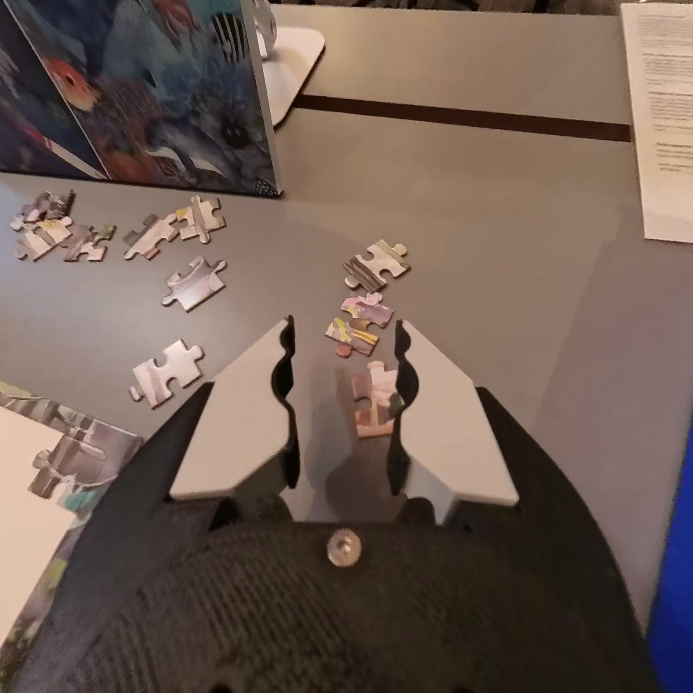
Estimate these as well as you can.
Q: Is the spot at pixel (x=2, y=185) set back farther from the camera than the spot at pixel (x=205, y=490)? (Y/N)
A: Y
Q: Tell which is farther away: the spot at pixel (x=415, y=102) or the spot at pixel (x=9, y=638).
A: the spot at pixel (x=415, y=102)
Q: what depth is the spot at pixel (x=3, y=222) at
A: ~9.6 inches
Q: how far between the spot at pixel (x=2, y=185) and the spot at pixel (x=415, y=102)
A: ~14.8 inches
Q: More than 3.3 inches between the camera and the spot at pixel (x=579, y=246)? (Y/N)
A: Y
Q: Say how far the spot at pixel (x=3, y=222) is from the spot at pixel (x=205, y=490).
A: ~13.5 inches
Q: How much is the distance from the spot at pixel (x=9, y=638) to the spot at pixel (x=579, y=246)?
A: ~14.7 inches
